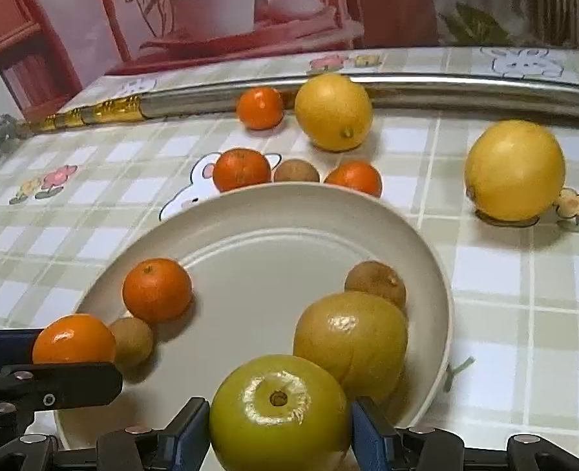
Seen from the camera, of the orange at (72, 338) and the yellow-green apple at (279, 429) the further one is the orange.
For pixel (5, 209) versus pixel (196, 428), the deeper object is pixel (5, 209).
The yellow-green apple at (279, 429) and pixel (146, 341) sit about 15.9 cm from each other.
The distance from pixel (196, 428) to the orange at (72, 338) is 12.0 cm.
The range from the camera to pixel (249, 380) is 12.3 cm.
